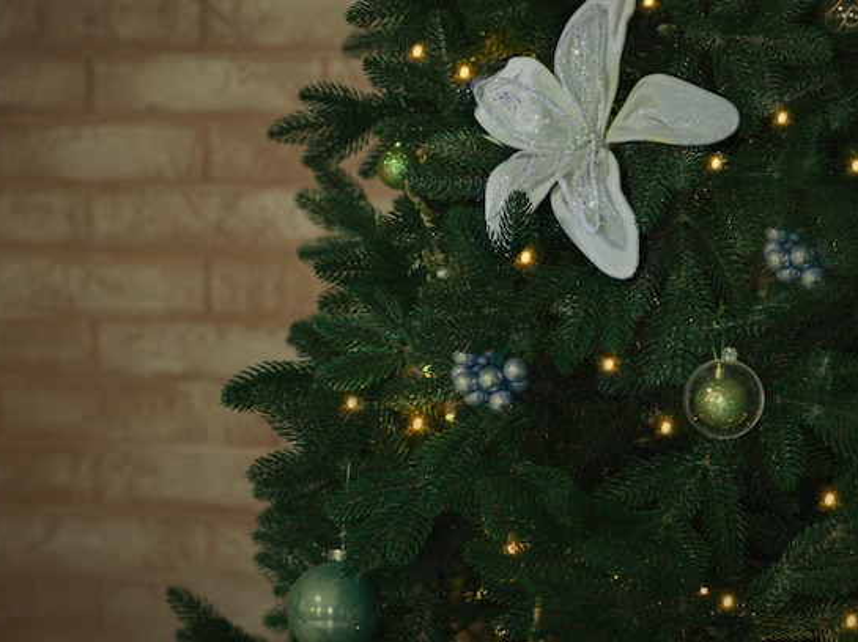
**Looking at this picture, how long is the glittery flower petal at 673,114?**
It comes to about 0.12 meters.

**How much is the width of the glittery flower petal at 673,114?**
0.06 meters

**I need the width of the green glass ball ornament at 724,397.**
0.08 meters wide.

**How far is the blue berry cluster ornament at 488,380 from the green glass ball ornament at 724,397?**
~0.24 meters

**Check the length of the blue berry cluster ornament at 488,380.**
Roughly 0.08 meters at its longest.

